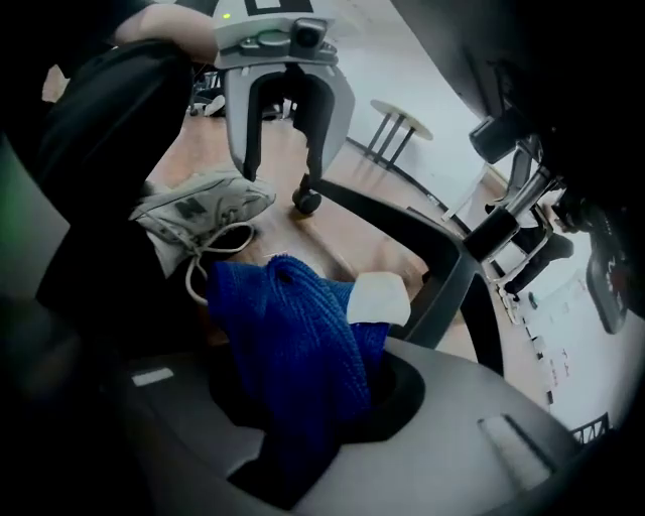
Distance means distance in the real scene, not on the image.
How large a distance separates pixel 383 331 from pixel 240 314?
6.8 centimetres

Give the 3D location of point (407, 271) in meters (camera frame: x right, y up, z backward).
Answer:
(0.233, -0.045, -0.378)

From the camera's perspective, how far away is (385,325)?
0.067 meters

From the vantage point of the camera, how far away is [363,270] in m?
0.312

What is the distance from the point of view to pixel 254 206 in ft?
0.681

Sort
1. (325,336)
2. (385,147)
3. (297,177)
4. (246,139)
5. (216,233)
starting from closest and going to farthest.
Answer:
(325,336) → (246,139) → (216,233) → (297,177) → (385,147)

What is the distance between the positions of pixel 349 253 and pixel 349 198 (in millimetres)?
121

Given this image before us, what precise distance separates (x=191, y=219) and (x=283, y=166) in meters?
0.477

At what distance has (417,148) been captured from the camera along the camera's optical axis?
180.2cm

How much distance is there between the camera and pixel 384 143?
1.733 meters

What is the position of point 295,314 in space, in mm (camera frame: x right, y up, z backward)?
(-11, -26, -62)

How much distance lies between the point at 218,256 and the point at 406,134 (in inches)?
108.85

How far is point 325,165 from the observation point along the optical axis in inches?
4.43

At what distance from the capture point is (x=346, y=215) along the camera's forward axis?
1.430ft

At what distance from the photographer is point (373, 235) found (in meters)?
0.424

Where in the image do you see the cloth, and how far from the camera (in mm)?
(293, 343), 60 mm

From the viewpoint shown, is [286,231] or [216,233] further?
[286,231]

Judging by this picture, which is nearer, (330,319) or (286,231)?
(330,319)
